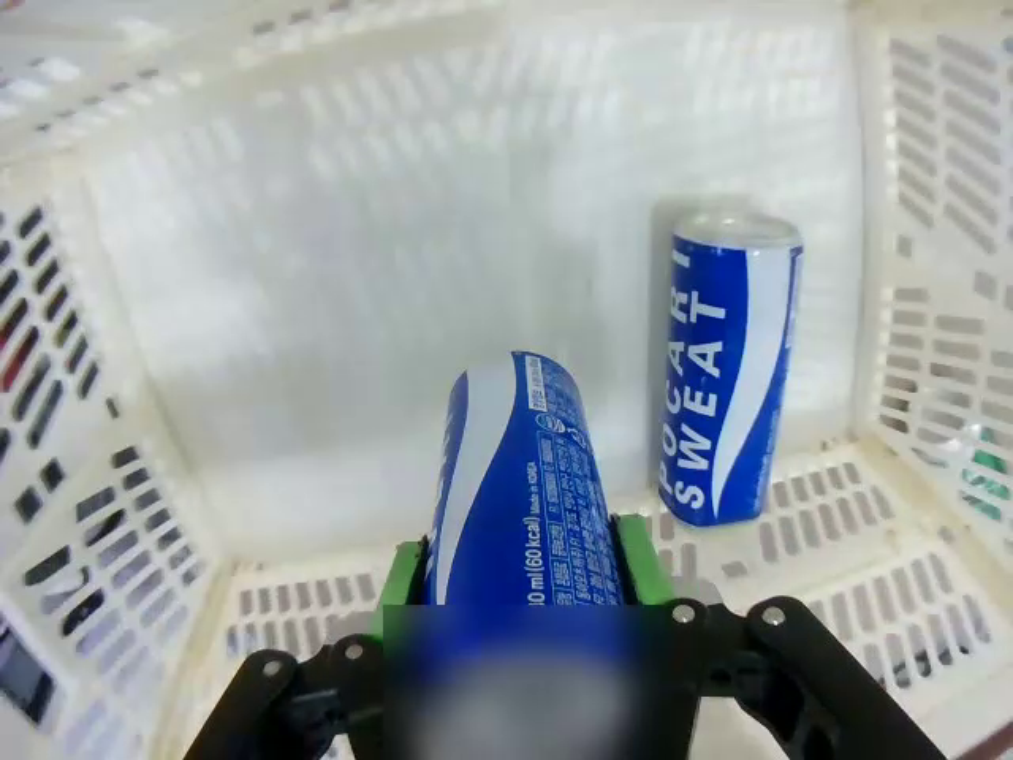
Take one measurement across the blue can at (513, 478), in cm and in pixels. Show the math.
Actual size ≈ 4.0 cm
Endpoints: (440, 478), (599, 478)
Size in pixels = 599 - 440 = 159 px
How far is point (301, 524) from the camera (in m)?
0.27
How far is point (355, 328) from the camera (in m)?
0.23
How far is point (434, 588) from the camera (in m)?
0.12
